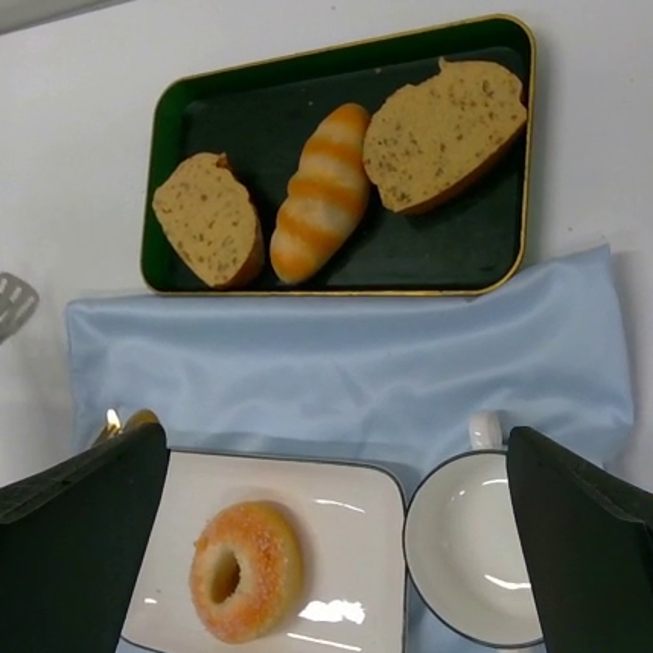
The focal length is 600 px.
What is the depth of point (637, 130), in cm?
35.7
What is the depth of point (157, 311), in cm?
48.8
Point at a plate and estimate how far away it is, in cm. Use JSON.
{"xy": [338, 647], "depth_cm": 39.9}
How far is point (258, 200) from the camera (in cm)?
47.0
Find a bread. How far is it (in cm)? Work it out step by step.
Pixel: (443, 130)
Opposite edges: (372, 180), (518, 78)
Apparent span = √((518 − 372)² + (180 − 78)²) = 178 px
Physical span ≈ 10.9 cm
Distance = focal length × physical span ÷ apparent span = 600 × 10.9 ÷ 178 = 36.7 cm
